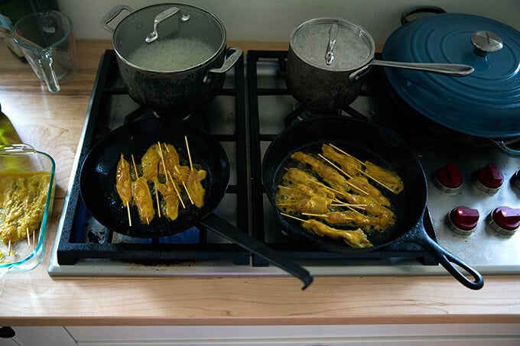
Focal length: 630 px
3D dist the chicken satay skewer near (x=138, y=176) to the stainless steel pot near (x=339, y=63) ... 42.9 cm
the dutch oven lid near (x=172, y=40) depth (from camera) ... 123.5 cm
the glass measuring pitcher near (x=47, y=46) distance from viewpoint ... 132.3 cm
the chicken satay skewer near (x=138, y=176) camera depth ... 116.1 cm
